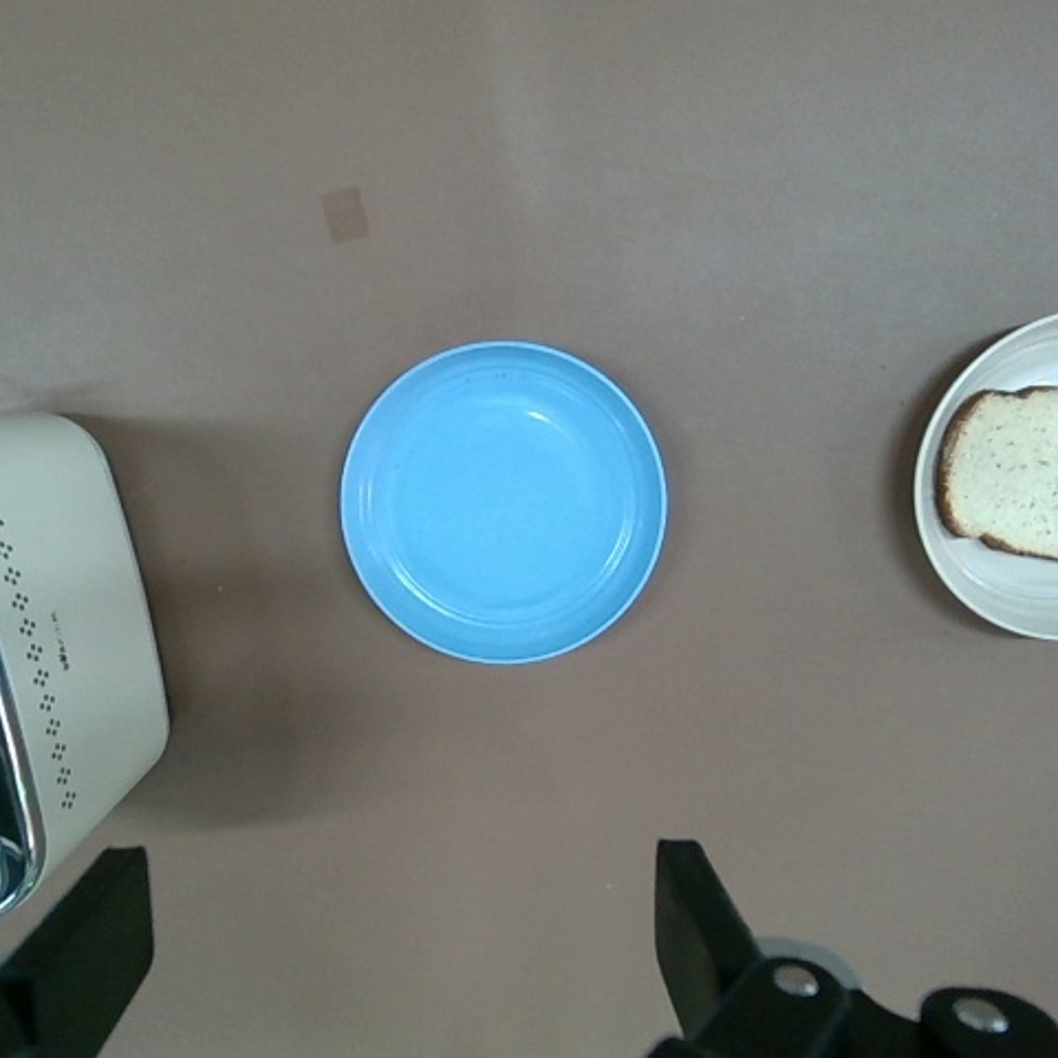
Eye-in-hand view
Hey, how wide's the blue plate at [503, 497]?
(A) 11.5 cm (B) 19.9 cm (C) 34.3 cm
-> B
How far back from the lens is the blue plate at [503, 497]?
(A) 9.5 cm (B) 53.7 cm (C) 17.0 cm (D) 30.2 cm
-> B
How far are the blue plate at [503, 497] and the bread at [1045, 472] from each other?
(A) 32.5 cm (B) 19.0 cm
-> A
